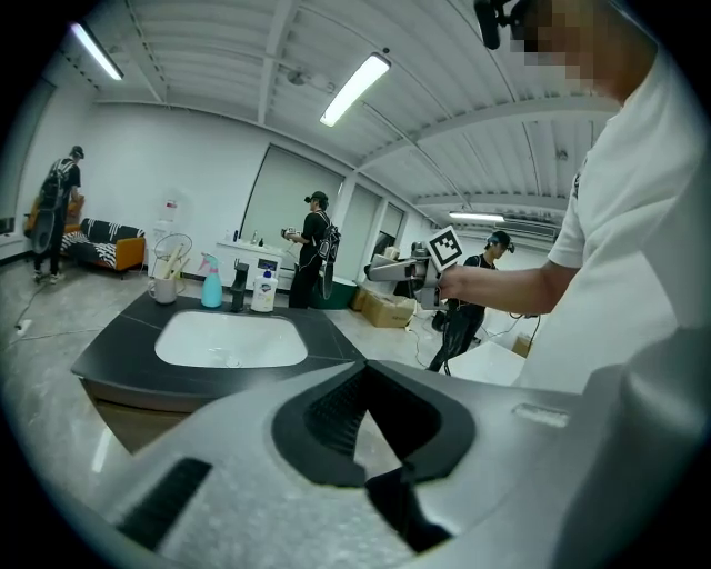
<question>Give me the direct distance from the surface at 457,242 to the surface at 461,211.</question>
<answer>~3.75 metres</answer>
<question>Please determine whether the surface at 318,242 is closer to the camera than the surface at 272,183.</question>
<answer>yes</answer>
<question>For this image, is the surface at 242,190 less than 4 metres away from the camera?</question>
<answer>yes</answer>
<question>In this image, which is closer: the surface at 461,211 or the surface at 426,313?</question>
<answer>the surface at 461,211</answer>
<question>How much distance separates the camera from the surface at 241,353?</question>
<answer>~0.39 metres</answer>
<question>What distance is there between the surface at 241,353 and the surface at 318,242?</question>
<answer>~1.54 metres</answer>
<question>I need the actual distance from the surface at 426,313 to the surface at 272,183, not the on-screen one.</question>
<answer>~4.43 metres</answer>
